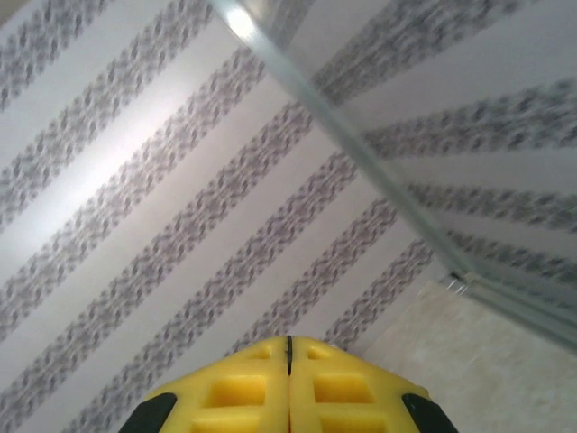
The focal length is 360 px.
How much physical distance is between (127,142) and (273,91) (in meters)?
0.29

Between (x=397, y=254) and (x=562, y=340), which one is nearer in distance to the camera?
(x=562, y=340)

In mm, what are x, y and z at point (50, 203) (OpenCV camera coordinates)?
(-437, -31, 645)

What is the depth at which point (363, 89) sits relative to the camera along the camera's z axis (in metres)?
0.53

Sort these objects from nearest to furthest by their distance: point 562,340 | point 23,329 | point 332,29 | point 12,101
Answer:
point 332,29
point 562,340
point 12,101
point 23,329

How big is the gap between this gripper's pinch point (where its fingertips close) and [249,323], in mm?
680

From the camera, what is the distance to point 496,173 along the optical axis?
17.25 inches

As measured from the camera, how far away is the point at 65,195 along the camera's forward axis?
25.50 inches

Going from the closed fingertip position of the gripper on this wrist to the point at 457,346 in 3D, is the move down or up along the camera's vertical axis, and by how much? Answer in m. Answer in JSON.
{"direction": "down", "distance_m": 0.190}

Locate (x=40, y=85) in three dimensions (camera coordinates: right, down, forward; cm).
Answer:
(-43.8, -23.8, 61.8)

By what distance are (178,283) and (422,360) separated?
0.49m

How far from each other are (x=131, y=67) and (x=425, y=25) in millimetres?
525

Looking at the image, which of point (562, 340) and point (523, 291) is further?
point (523, 291)

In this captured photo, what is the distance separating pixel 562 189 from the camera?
14.57 inches

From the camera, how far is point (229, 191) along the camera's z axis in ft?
2.29

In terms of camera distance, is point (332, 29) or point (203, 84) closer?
point (332, 29)

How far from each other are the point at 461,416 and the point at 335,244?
36.8 centimetres

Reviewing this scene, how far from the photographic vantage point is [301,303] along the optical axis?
0.76 meters

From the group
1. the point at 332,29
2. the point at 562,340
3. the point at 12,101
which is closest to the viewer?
the point at 332,29

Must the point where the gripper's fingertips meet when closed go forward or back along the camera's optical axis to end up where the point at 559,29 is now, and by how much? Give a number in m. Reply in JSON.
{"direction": "forward", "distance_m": 0.151}

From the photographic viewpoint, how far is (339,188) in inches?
29.05

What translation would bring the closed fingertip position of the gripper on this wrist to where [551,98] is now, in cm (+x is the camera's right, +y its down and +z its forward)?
(21.8, -13.6, 19.9)

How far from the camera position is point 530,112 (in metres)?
0.32

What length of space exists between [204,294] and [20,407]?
1.340 ft

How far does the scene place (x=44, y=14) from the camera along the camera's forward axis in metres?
0.60

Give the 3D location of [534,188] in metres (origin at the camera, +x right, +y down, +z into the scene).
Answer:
(0.281, -0.037, 0.402)

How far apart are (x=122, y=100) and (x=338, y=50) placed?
40.4 centimetres
